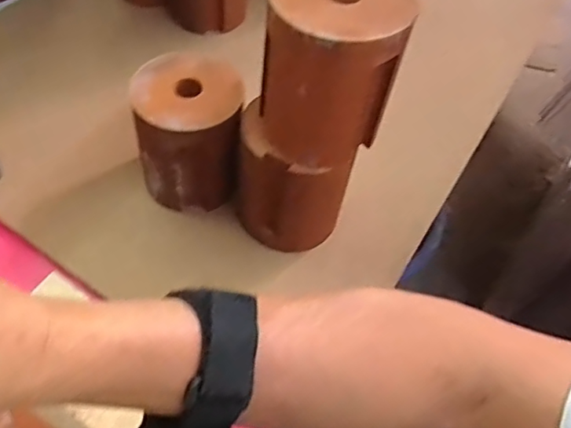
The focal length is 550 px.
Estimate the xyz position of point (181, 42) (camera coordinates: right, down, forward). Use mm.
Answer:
(-106, -176, 548)

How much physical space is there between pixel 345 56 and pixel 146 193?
223 millimetres

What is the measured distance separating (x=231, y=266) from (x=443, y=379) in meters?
0.193

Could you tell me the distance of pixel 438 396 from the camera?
10.64 inches

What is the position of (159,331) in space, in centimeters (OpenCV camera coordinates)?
(-5.0, 4.6, 21.7)

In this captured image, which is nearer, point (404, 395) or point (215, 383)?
point (215, 383)

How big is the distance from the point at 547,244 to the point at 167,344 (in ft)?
2.798

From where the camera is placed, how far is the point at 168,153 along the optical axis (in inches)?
14.85

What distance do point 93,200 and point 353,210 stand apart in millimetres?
459

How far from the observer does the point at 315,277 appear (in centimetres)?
43.2

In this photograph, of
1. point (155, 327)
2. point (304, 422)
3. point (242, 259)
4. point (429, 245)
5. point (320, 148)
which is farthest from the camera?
point (429, 245)

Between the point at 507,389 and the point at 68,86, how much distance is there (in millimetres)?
460

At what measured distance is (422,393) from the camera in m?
0.268

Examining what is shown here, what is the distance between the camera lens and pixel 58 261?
40.5cm

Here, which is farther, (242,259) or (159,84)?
(242,259)

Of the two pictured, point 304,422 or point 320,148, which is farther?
point 320,148

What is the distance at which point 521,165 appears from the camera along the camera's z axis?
4.902ft

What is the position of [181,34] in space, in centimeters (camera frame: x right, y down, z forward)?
(-10.8, -18.6, 55.4)

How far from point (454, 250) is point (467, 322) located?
106.1cm

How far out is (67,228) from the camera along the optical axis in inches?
16.37

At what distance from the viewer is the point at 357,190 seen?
2.598ft

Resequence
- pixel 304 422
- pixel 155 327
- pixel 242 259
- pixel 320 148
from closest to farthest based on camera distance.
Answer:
pixel 155 327 → pixel 304 422 → pixel 320 148 → pixel 242 259

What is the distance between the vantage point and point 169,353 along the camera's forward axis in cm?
21.8
